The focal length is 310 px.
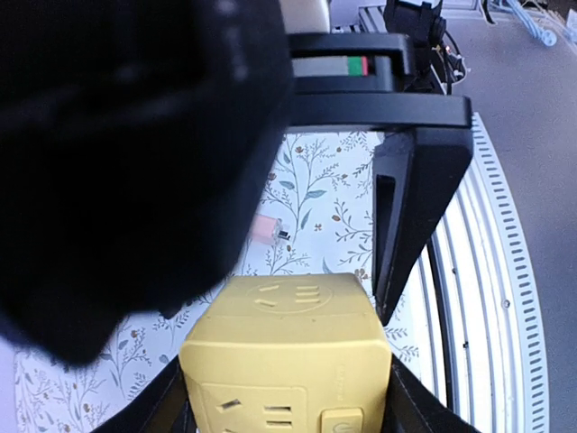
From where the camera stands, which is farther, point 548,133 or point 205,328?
point 548,133

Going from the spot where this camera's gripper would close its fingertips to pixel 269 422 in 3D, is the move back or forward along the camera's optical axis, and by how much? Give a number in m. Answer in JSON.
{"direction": "back", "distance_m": 0.017}

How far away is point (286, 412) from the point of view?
0.07 meters

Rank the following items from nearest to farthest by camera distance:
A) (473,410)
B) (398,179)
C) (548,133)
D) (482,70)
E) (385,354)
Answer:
(385,354) < (398,179) < (473,410) < (548,133) < (482,70)

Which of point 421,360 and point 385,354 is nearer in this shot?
point 385,354

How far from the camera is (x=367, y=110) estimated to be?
0.08 m

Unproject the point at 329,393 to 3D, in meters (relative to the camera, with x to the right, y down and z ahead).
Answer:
(0.012, 0.050, 0.074)

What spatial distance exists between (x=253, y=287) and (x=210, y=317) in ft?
0.10

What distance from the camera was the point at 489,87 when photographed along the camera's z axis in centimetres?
41.8

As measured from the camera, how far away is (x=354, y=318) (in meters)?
0.09

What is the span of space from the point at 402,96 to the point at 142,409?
105 millimetres

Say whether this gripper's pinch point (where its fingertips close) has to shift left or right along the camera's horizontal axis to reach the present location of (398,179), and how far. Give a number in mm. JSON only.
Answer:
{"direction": "right", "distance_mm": 37}

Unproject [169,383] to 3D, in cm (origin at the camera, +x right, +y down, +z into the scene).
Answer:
(-3.2, 4.7, 7.0)

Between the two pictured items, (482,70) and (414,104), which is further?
(482,70)

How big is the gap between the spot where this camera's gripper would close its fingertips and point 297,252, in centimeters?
28.7

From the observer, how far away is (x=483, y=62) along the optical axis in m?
0.44

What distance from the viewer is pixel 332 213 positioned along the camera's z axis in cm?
39.0

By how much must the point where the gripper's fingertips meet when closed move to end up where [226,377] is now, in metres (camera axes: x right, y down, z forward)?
(-0.017, -0.007, -0.017)

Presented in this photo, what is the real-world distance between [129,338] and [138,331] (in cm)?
2.0

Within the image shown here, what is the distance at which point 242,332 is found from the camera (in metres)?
0.08

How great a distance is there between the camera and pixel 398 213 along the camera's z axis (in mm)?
95

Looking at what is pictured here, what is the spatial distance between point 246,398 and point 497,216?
1.293ft

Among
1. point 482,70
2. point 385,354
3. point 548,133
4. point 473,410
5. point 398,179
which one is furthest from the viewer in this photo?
point 482,70

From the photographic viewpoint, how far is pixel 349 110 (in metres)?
0.08

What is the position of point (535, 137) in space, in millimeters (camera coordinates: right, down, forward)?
(396, -118, 368)

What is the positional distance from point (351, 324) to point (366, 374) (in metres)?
0.01

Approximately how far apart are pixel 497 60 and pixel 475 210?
333 mm
